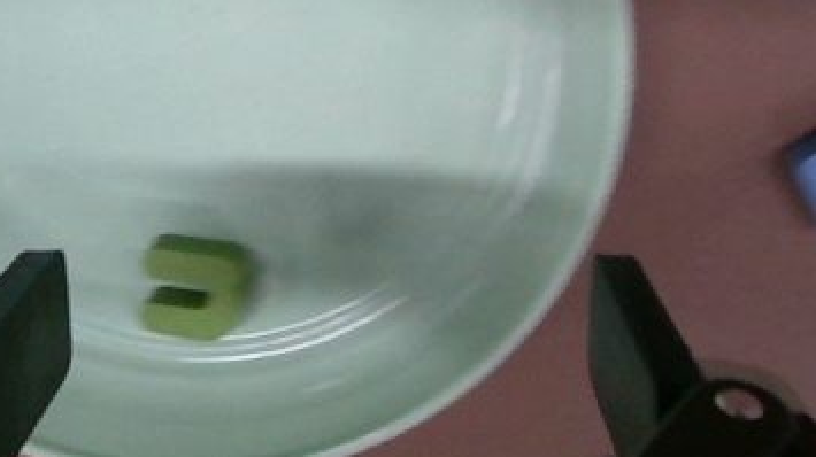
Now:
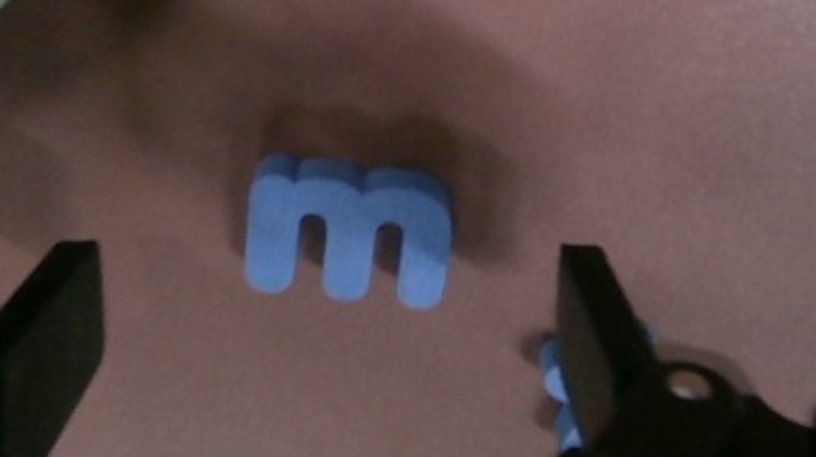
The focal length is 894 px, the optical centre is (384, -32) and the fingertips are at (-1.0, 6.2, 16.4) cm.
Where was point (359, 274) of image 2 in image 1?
out of view
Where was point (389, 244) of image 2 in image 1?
out of view
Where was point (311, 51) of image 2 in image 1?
[770, 64]
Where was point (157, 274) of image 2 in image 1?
[767, 277]
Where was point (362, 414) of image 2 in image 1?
out of view
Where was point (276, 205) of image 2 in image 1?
out of view
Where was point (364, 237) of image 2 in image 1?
out of view
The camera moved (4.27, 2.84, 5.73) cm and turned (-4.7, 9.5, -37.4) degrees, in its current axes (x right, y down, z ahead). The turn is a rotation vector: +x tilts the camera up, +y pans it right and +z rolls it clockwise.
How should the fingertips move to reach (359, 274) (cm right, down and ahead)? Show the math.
Match in image 1: out of view, so can't triangulate
Estimated depth ≈ 16.0 cm
Right of the camera = (x - centre x) × depth / focal length = (359 - 384) × 16.0 / 894 = -0.4 cm
Down from the camera = (y - centre y) × depth / focal length = (274 - (-32)) × 16.0 / 894 = 5.5 cm
Offset = (right, down, depth) - fingertips = (-0.4, 5.5, 16.0) - (-1.0, 6.2, 16.4) = (0.6, -0.7, -0.4) cm
Would closing now pinch that exact spot? yes
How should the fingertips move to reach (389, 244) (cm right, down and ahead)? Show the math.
Match in image 1: out of view, so can't triangulate
Estimated depth ≈ 16.7 cm
Right of the camera = (x - centre x) × depth / focal length = (389 - 384) × 16.7 / 894 = 0.1 cm
Down from the camera = (y - centre y) × depth / focal length = (244 - (-32)) × 16.7 / 894 = 5.2 cm
Offset = (right, down, depth) - fingertips = (0.1, 5.2, 16.7) - (-1.0, 6.2, 16.4) = (1.1, -1.0, 0.3) cm
Would closing now pinch that exact spot? yes
